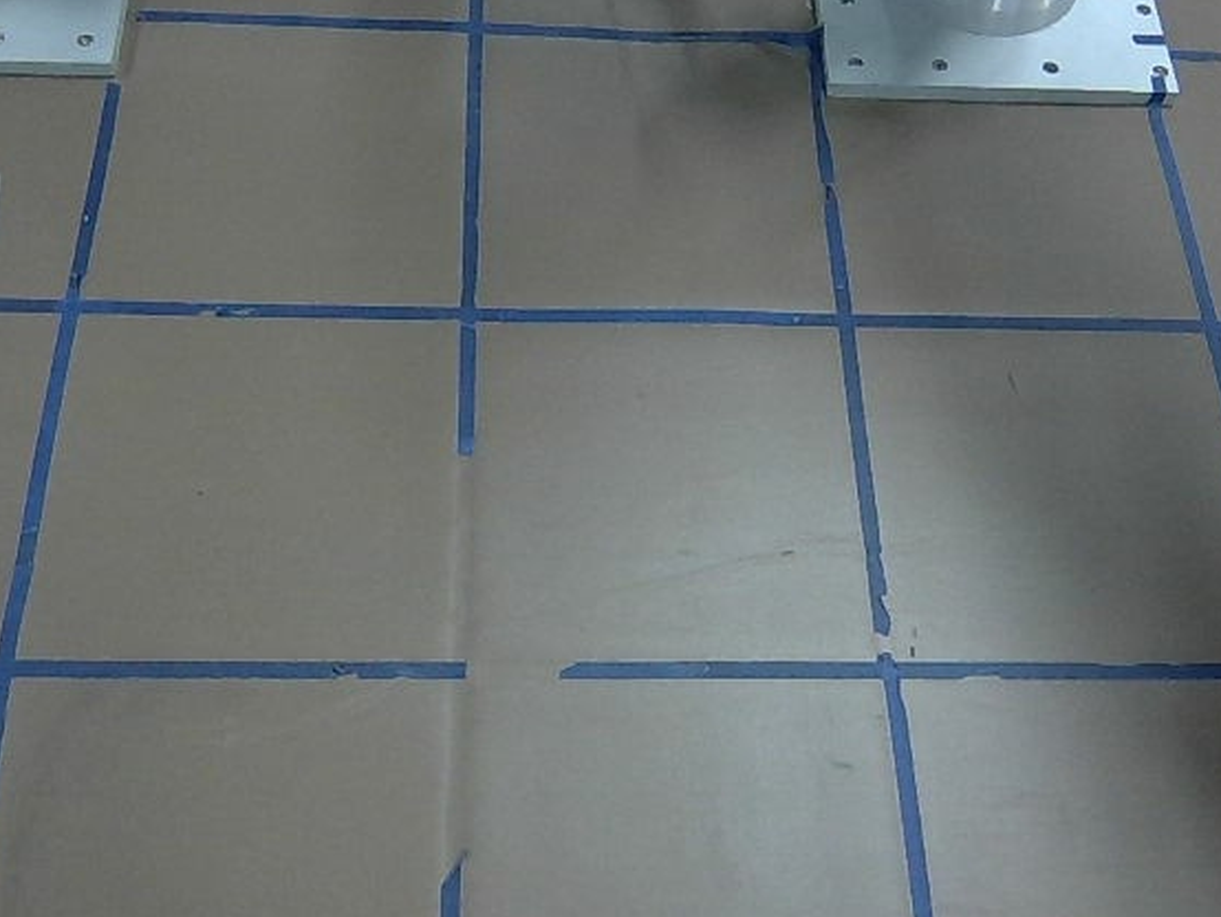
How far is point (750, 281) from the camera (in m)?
0.99
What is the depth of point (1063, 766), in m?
0.84
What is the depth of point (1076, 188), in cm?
104.4
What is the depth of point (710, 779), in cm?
82.9
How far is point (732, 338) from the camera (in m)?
0.97
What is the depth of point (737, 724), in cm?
84.3
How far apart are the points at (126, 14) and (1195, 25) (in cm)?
77.3
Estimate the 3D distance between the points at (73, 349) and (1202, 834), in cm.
71.1
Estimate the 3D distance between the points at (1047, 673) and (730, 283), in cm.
31.3
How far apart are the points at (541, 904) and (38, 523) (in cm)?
36.3
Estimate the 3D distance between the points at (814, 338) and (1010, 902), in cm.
36.2
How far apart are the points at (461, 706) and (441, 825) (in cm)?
6.6
